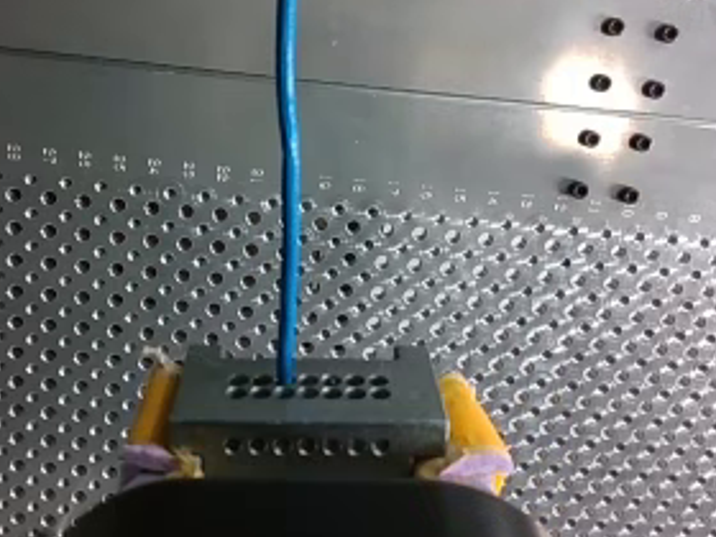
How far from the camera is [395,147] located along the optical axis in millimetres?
447

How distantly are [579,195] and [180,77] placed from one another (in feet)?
0.783

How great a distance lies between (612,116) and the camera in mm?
452

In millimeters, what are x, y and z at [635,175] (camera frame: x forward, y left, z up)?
(463, -160, 54)

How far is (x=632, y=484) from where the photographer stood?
0.526 meters

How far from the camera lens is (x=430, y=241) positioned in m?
0.465

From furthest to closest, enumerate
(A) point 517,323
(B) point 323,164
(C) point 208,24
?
(A) point 517,323
(B) point 323,164
(C) point 208,24

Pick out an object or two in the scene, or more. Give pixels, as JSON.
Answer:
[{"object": "grey connector", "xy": [303, 402]}]

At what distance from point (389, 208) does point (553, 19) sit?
13.5 cm

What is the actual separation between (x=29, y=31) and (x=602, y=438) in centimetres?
42.6

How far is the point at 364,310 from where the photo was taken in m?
0.474

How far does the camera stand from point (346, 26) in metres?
0.425

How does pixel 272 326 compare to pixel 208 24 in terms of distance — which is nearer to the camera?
pixel 208 24

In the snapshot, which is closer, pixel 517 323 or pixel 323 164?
pixel 323 164

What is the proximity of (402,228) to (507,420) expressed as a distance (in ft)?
0.483

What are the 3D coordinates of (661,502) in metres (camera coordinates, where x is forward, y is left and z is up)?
(0.531, -0.202, -0.157)

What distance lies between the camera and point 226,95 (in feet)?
1.411

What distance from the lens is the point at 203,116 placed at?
0.433 metres
